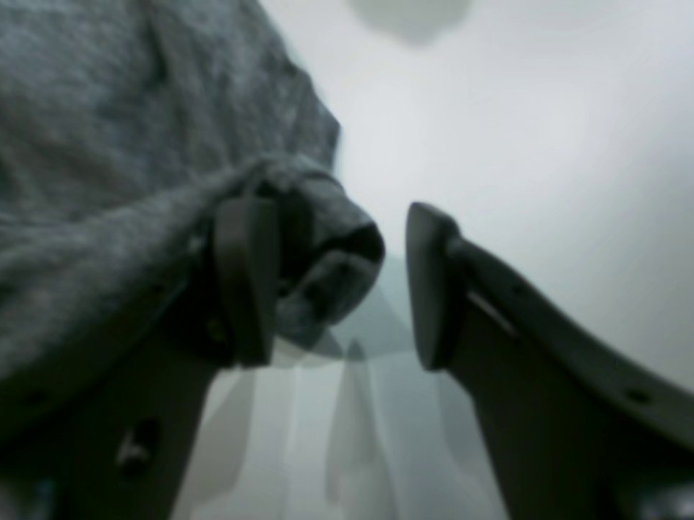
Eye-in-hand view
Q: The spot at pixel (629, 258) and the t-shirt @ (22, 144): which one is nearer to the camera?
A: the t-shirt @ (22, 144)
Q: Estimate the real-world distance between the t-shirt @ (22, 144) and the spot at pixel (303, 471). Give it in mm. A rough figure will do.
A: approx. 151 mm
Q: How far back from the lens is the spot at pixel (468, 180), in mm? A rough figure will do.
A: approx. 173 mm
Q: In this picture, how far from the camera is the spot at pixel (303, 471), in mm? A rough figure will do.
A: approx. 131 mm
Q: Camera-to-spot at pixel (139, 41) range, in mm? A rough figure will do.
A: approx. 153 mm
